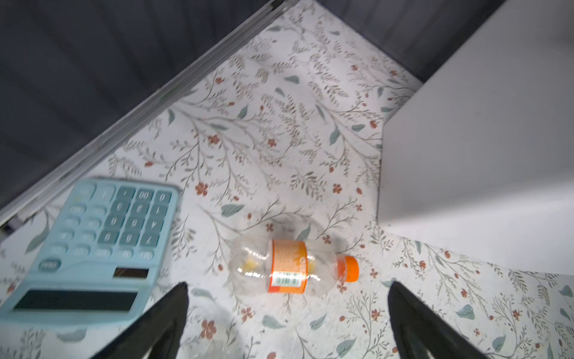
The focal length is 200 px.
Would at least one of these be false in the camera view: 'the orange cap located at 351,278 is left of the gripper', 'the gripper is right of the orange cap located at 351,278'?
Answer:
yes
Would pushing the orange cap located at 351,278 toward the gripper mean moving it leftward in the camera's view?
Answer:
yes
